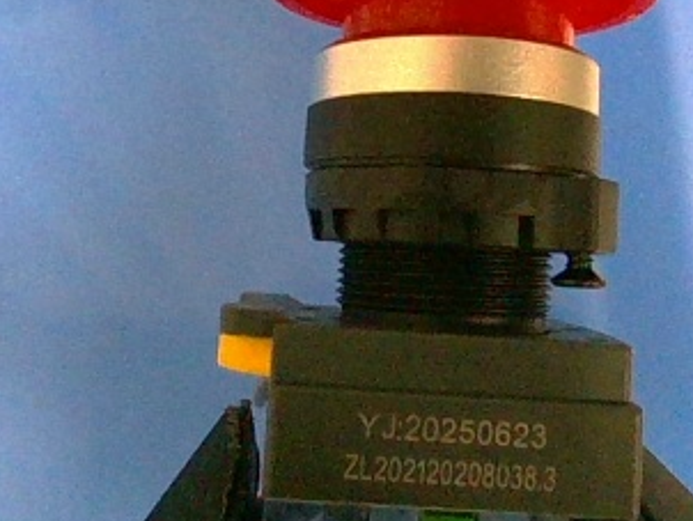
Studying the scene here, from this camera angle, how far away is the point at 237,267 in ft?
0.632

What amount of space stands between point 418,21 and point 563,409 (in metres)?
0.036

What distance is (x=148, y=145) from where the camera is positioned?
19.7 cm

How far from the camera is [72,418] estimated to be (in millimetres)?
183

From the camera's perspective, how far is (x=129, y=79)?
20.0cm

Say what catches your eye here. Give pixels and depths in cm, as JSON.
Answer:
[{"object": "button", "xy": [455, 187], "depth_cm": 7.9}]

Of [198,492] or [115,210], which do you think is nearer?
[198,492]

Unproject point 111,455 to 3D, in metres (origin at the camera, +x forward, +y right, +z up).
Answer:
(0.182, -0.047, -0.039)

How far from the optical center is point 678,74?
189 mm

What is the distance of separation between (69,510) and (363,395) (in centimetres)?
12.3

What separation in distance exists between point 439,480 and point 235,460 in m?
0.022

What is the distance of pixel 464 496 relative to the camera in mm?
75

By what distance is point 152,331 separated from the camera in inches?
7.41

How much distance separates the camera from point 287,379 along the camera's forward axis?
77mm

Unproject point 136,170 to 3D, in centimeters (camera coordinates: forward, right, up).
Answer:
(19.5, -4.5, 1.9)

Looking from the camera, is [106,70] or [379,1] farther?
[106,70]

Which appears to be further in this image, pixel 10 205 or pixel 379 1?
pixel 10 205
